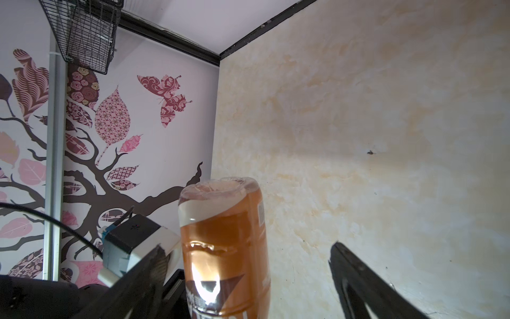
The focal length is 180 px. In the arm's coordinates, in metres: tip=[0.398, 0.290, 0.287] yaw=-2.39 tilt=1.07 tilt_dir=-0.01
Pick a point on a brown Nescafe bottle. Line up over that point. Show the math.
Brown Nescafe bottle: pixel (218, 230)
Spot straight below the gripper: (394, 210)
Offset right in the image ≈ -0.016 m
Offset up in the image ≈ 0.009 m, ignoring height (the point only appears below the landing spot because of the viewpoint)
Image right, in the arm's axes = (cos(yaw), sin(yaw)) = (cos(-2.39), sin(-2.39)) = (-0.731, -0.683)
Image up, in the arm's axes = (-sin(yaw), cos(yaw)) = (0.683, -0.731)
Move = offset right × image right + offset up × image up = -0.016 × (-0.731, -0.683) + 0.009 × (0.683, -0.731) = (0.018, 0.004) m
New position = tip + move = (0.398, 0.290) + (0.018, 0.004) = (0.416, 0.294) m
Distance to move = √(0.018² + 0.004²) = 0.018 m
Lined up before the move (within 0.02 m)? 0.018 < 0.02, so yes
